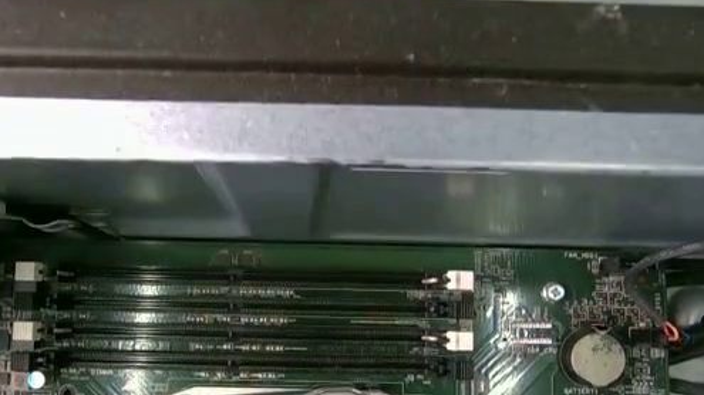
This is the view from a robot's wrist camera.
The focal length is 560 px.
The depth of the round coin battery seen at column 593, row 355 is twenty centimetres.
